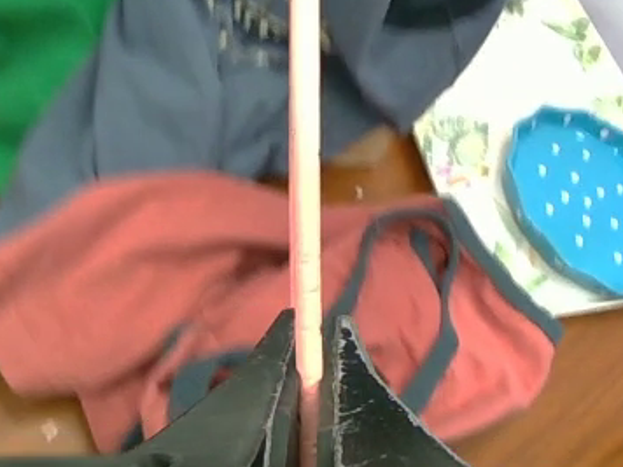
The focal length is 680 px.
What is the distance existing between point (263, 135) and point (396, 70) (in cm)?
9.8

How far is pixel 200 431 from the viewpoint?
86 mm

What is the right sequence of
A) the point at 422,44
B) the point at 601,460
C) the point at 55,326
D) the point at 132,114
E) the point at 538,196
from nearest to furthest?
the point at 55,326 < the point at 132,114 < the point at 422,44 < the point at 601,460 < the point at 538,196

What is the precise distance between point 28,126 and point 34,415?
168 mm

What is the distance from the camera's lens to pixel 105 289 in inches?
14.68

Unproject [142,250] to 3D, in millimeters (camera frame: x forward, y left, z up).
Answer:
(376, 91, -9)

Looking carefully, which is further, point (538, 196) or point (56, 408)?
point (538, 196)

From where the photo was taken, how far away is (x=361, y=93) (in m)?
0.487

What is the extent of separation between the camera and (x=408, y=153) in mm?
578

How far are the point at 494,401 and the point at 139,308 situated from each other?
21.7 centimetres

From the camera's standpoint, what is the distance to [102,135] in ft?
1.267

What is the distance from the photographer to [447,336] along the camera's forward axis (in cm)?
41.6

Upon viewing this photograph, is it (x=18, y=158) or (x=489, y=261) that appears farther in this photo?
(x=489, y=261)

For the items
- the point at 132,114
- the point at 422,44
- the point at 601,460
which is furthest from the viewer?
the point at 601,460

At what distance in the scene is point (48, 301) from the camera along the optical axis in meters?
0.361

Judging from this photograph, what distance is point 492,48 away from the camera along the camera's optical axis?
2.256ft

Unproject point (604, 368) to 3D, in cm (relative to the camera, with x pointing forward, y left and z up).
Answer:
(53.2, -23.5, -10.8)

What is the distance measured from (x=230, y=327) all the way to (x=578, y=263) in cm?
32.0

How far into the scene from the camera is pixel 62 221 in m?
0.356

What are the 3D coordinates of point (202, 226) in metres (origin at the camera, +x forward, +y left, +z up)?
(0.390, 0.061, 0.004)

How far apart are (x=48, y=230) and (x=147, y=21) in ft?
0.446

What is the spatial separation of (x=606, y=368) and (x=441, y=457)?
0.515m

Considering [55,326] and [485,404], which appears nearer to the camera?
[55,326]
